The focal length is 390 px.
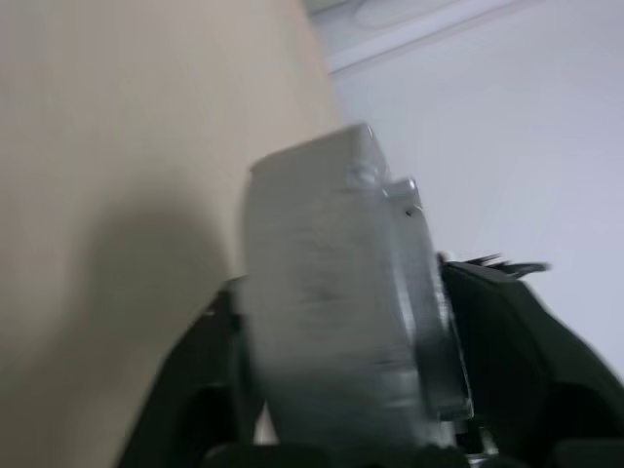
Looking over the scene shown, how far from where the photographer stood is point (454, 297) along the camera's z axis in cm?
8.4

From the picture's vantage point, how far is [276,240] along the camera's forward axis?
0.243 ft

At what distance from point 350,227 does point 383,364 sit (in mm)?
25

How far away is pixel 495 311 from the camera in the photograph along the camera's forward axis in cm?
7.1

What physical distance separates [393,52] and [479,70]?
0.23 m

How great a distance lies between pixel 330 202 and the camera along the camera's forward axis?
0.08 m

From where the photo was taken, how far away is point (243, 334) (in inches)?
2.92

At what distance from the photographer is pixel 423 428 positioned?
0.07m

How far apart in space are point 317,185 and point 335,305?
0.03 m

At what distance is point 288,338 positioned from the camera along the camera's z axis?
0.229 ft

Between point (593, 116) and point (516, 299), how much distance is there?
39.69 inches

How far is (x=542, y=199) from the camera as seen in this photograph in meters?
0.84

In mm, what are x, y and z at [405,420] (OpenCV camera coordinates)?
(16, 32, 67)

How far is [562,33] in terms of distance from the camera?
0.89 m

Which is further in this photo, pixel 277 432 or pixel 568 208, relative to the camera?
pixel 568 208

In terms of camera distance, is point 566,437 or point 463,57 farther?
point 463,57

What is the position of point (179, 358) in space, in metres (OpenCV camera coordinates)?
(-0.024, 0.022, 0.069)

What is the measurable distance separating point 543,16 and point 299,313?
114.3 cm

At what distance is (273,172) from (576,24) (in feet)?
3.68

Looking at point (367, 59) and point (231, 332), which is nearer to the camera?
point (231, 332)

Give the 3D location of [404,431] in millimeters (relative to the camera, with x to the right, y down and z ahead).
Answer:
(16, 34, 66)
